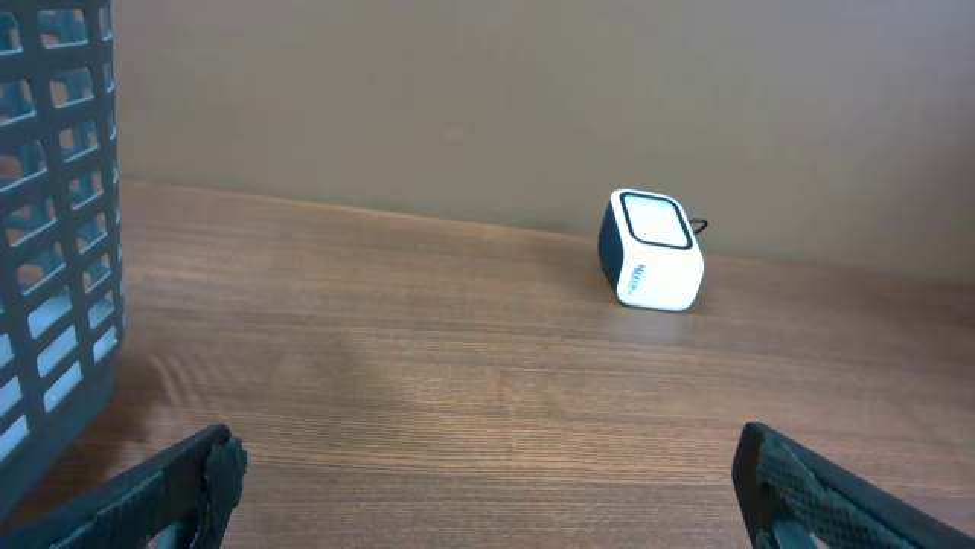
What is the current distance between the fingertips and the basket seen at (x=63, y=311), in inches? No need to be exact. Tell me briefly. Answer: About 9 in from the basket seen at (x=63, y=311).
